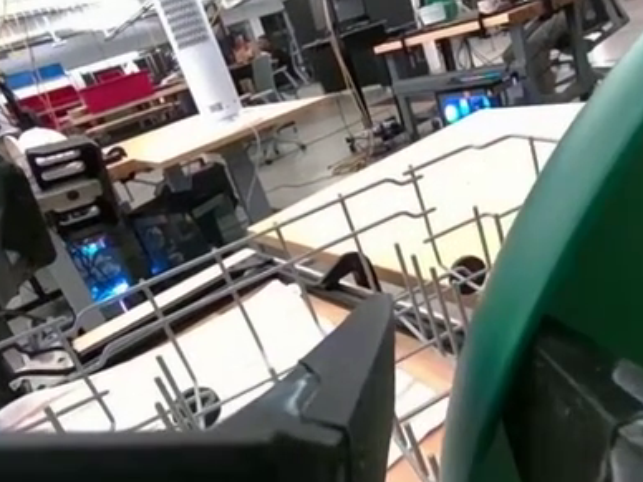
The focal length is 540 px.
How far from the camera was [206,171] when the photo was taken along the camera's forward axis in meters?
2.95

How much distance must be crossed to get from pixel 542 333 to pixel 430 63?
381.3 centimetres

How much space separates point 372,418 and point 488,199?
31.16 inches

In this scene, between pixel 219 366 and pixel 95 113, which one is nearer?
pixel 219 366

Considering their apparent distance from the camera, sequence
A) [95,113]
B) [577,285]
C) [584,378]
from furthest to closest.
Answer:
[95,113] > [577,285] > [584,378]

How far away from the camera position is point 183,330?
77.1 cm

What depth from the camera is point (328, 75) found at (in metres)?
4.39

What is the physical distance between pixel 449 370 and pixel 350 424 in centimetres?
45.2

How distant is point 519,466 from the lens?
86mm

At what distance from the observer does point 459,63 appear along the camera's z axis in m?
3.54

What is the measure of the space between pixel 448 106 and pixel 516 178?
8.571 ft

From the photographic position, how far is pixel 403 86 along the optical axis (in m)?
3.66

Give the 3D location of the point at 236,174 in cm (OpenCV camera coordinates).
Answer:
(-37.2, -29.7, 246.9)

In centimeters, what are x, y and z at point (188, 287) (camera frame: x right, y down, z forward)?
(-21.2, 7.5, 90.9)

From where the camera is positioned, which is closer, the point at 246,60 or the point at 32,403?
the point at 32,403

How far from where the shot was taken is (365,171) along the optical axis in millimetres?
1232

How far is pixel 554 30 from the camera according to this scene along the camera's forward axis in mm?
3199

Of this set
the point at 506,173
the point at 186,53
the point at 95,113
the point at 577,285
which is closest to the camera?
the point at 577,285

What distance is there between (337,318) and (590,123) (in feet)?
1.92

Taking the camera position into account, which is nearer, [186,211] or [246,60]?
[186,211]

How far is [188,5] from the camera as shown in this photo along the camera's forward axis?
206.7 centimetres

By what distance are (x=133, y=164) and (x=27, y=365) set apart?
1.58 metres

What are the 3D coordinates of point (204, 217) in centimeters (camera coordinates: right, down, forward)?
(-57.2, -11.7, 278.3)
